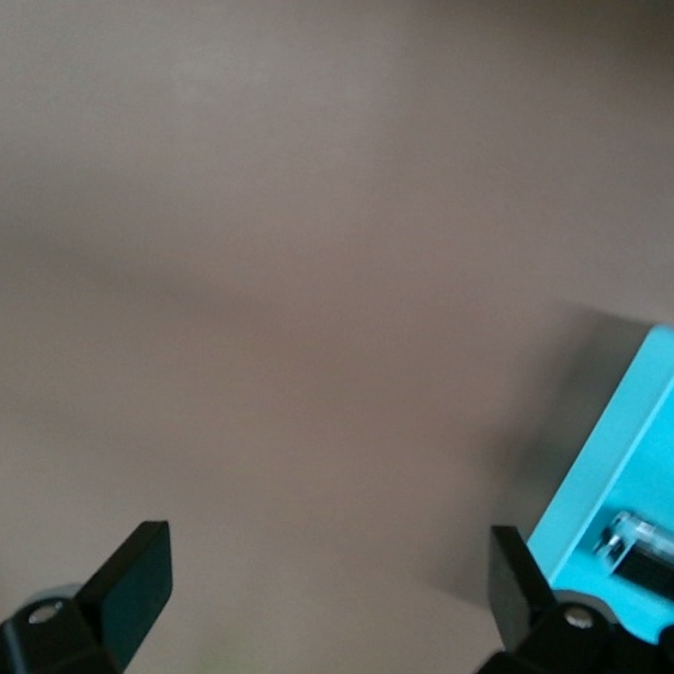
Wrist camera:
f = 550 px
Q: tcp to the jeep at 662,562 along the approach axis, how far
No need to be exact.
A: 11 in
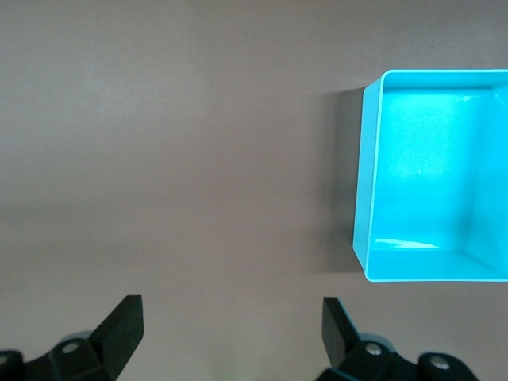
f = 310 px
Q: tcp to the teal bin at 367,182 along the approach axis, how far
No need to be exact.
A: 11 in
